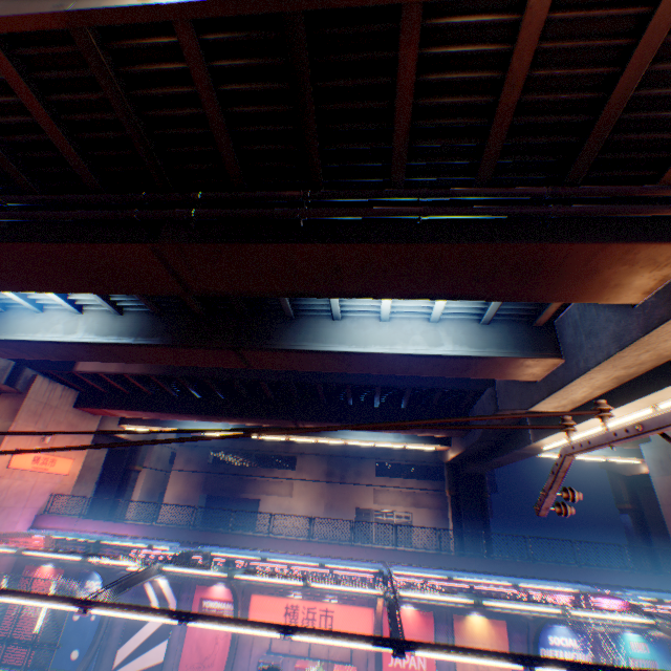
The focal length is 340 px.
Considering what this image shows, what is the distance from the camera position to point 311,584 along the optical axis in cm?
981

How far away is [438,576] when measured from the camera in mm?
12711

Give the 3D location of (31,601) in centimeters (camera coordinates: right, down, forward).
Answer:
(-702, 615, 776)

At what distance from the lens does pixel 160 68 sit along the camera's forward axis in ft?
19.6

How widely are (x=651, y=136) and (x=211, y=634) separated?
26.0 metres

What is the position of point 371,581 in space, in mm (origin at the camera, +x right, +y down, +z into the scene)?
(1986, 13500, 18422)

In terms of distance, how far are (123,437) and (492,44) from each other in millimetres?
35200

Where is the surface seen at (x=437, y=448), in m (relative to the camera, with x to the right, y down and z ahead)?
(8.26, 9.10, 27.09)

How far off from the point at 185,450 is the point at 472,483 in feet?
113

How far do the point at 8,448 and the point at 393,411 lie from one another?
75.9 feet

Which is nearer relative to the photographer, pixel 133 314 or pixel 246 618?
pixel 246 618

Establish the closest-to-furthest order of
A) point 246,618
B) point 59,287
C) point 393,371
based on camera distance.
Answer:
1. point 246,618
2. point 59,287
3. point 393,371

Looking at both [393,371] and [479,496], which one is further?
[479,496]

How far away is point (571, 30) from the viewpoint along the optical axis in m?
5.19

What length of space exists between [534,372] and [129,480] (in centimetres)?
3477

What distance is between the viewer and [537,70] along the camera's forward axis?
559 centimetres

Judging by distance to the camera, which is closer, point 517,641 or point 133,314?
point 133,314

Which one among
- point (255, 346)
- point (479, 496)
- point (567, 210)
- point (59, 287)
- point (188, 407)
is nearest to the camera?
point (567, 210)

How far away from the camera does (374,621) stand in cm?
1764

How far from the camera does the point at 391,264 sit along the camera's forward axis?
7.58 meters

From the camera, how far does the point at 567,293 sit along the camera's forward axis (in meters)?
8.00

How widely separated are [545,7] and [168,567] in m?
15.3

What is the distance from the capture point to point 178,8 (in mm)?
5039
